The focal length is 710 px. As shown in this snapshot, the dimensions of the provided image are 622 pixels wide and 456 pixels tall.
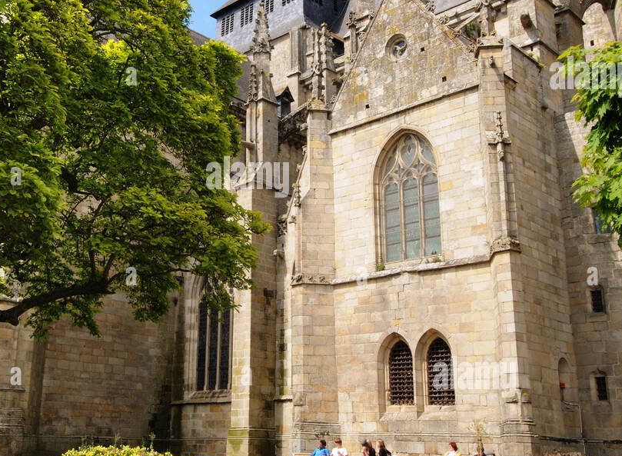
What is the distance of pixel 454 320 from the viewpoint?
17686mm

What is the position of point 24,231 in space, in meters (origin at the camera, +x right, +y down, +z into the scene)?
(-3.99, 0.06, 9.60)

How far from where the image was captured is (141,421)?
2378 centimetres

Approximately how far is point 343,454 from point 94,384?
954cm

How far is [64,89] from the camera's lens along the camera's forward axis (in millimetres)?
10398

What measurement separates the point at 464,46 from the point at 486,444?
10.1 metres

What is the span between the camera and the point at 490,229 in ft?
57.3

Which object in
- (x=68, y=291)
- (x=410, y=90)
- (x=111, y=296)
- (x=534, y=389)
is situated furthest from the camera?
(x=111, y=296)

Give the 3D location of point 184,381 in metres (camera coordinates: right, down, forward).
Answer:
(-4.42, 5.34, 24.48)

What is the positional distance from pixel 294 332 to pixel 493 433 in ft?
18.6

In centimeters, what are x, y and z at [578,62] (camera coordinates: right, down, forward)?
(408, -254, 1126)

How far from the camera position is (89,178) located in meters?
11.7

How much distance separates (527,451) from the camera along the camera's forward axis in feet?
51.2

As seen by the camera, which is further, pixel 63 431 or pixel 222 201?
pixel 63 431

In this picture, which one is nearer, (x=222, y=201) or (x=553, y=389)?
(x=222, y=201)

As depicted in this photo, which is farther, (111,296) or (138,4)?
(111,296)

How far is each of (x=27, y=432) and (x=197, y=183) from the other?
11584mm

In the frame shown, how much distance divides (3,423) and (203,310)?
317 inches

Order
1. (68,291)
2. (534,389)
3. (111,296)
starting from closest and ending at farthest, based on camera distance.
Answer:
1. (68,291)
2. (534,389)
3. (111,296)

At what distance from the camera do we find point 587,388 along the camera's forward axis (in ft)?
60.5

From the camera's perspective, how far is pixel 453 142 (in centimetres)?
1885

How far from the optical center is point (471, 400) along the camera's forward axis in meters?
17.0

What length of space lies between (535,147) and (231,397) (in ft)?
37.5
